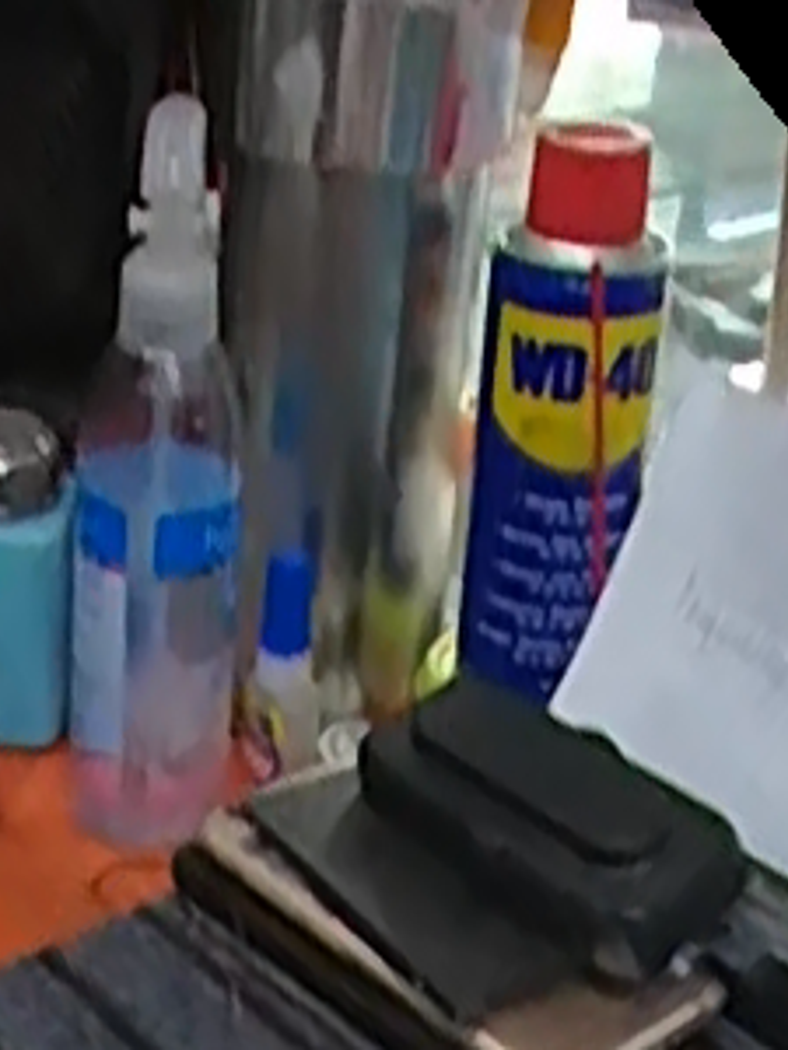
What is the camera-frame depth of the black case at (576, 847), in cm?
53.7
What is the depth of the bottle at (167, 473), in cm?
59.7
